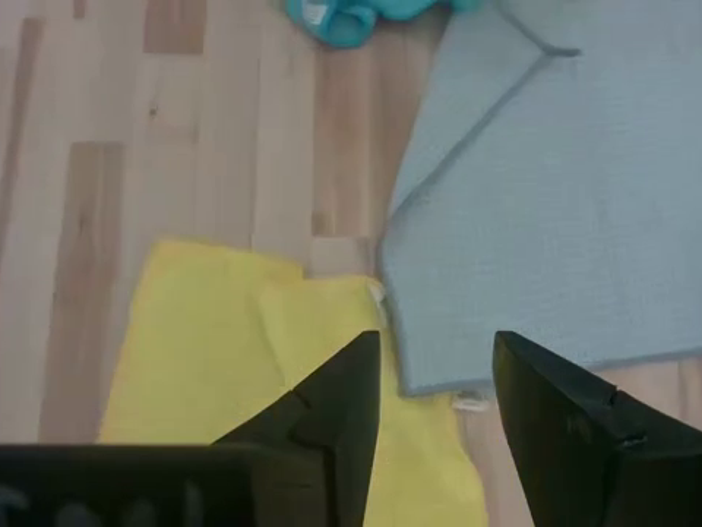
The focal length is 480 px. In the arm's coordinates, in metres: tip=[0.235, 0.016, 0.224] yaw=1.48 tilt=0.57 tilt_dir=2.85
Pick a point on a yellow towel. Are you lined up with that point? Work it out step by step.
Yellow towel: at (239, 327)
Where the gripper would land: (366, 357)
Gap right in the image ≈ -0.090 m
Gap up in the image ≈ 0.020 m
Image right, in the arm's axes = (cos(yaw), sin(yaw)) = (cos(1.48), sin(1.48)) = (0.091, 0.996)
Image up, in the arm's axes = (-sin(yaw), cos(yaw)) = (-0.996, 0.091)
Move = gap right · image right + gap up · image up = -0.090 · (0.091, 0.996) + 0.020 · (-0.996, 0.091) = (-0.028, -0.088) m
Target = tip + move = (0.235, 0.016) + (-0.028, -0.088) = (0.207, -0.072) m
Distance to move = √((-0.028)² + (-0.088)²) = 0.092 m
Lined up (within 0.02 m)? 0.092 ≥ 0.02, so no
